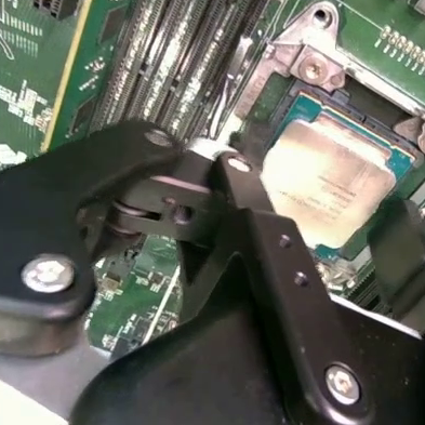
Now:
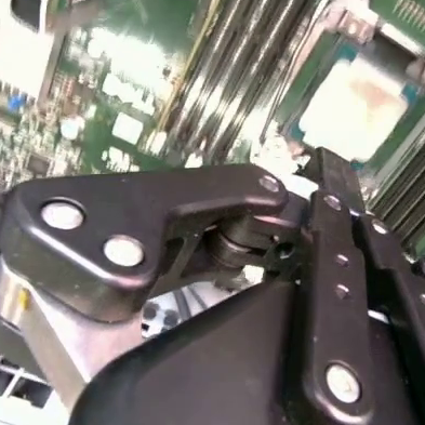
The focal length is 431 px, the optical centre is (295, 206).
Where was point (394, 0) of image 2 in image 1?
[376, 30]
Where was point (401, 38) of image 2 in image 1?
[387, 87]
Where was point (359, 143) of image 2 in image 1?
[328, 226]
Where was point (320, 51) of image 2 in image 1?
[268, 101]
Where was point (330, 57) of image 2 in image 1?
[282, 111]
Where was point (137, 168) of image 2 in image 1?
hidden
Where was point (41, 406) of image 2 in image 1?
out of view
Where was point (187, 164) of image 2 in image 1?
hidden
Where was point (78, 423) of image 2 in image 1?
on the gripper
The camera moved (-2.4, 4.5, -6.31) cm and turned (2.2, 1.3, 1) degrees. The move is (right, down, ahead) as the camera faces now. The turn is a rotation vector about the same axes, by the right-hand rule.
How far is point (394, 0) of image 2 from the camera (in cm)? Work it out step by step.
Same point in image 1: (376, 30)
Lens distortion: small
Corrected for the turn = (376, 30) rotated by (-2.2, -1.3, -1) degrees = (362, 48)
Disparity in y = 48 - 0 = 48 px
Pixels from centre = 48 - 206 = -158 px
Depth = (focal length * move down - pixels from centre * move ahead) / disparity = (431 * 4.5 - (-158) * (-6.31)) / 48 = (1939.5 - 996.98) / 48 = 942.52 / 48 = 19.6 cm
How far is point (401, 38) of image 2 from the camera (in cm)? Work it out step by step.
Same point in image 1: (387, 87)
Lens distortion: small
Corrected for the turn = (387, 87) rotated by (-2.2, -1.3, -1) degrees = (374, 104)
Disparity in y = 104 - 38 = 66 px
Pixels from centre = 104 - 206 = -102 px
Depth = (focal length * move down - pixels from centre * move ahead) / disparity = (431 * 4.5 - (-102) * (-6.31)) / 66 = (1939.5 - 643.62) / 66 = 1295.88 / 66 = 19.6 cm
